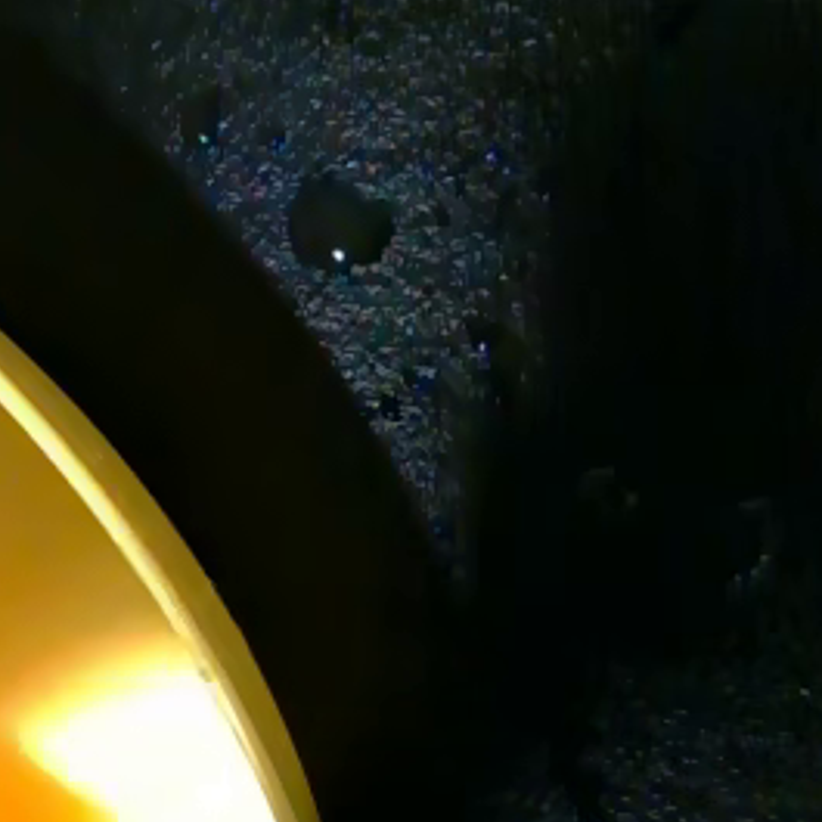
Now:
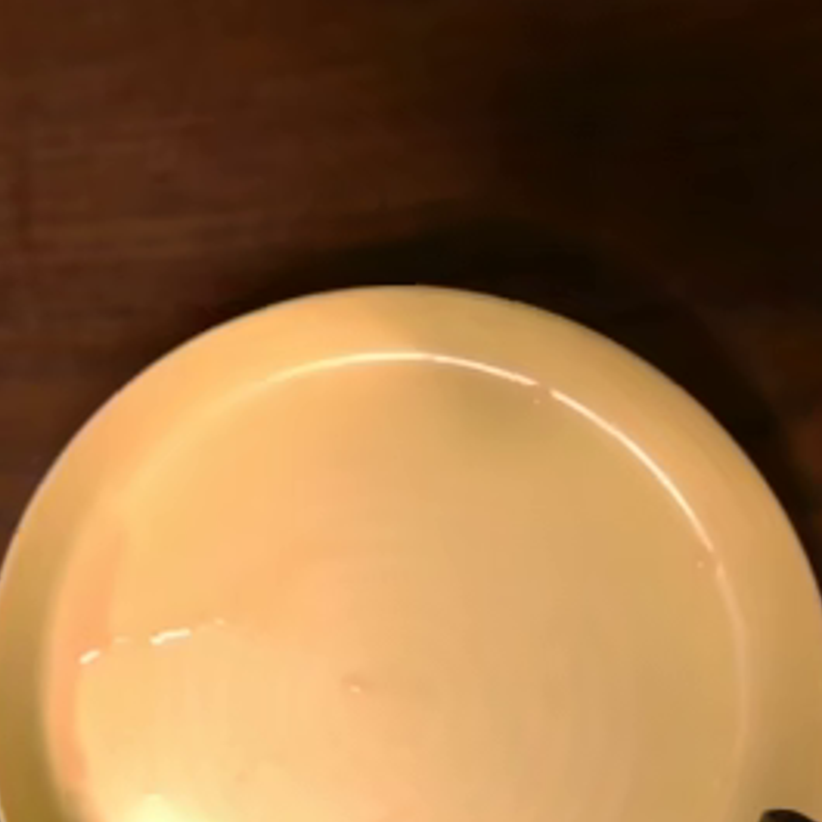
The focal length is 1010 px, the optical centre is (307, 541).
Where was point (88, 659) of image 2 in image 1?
out of view
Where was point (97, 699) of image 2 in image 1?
out of view
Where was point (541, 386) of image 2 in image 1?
out of view
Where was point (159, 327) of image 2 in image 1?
out of view
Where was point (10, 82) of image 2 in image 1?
out of view
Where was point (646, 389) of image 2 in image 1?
out of view
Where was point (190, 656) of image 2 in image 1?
out of view
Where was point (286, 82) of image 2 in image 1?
out of view
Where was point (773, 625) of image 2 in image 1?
out of view
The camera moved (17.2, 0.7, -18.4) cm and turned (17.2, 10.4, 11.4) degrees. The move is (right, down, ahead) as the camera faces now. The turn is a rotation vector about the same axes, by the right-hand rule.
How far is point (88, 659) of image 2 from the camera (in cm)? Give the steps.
Match in image 1: out of view, so can't triangulate
Estimated depth ~ 24.2 cm
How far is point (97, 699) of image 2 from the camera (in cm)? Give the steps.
Match in image 1: out of view, so can't triangulate
Estimated depth ~ 24.4 cm
